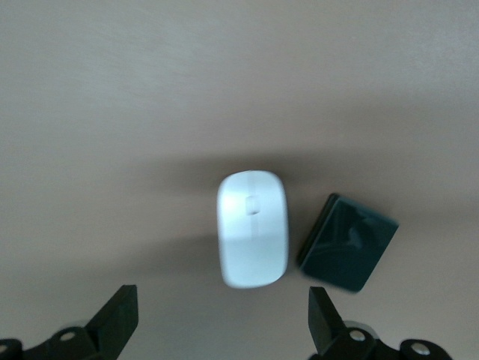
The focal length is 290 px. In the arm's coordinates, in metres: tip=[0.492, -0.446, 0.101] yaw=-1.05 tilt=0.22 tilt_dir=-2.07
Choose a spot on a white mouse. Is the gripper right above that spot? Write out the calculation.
White mouse: at (251, 198)
Where the gripper would land: (216, 216)
Offset right in the picture ≈ 0.032 m
Offset up in the picture ≈ 0.022 m
Picture right, in the arm's axes = (cos(yaw), sin(yaw)) = (cos(-1.05), sin(-1.05)) = (0.498, -0.867)
Picture up, in the arm's axes = (-sin(yaw), cos(yaw)) = (0.867, 0.498)
Move = offset right × picture right + offset up × picture up = 0.032 × (0.498, -0.867) + 0.022 × (0.867, 0.498) = (0.035, -0.017) m
New position = tip + move = (0.492, -0.446) + (0.035, -0.017) = (0.527, -0.463) m
Distance to move = √(0.035² + (-0.017)²) = 0.039 m
Lined up (within 0.02 m)? 0.039 ≥ 0.02, so no
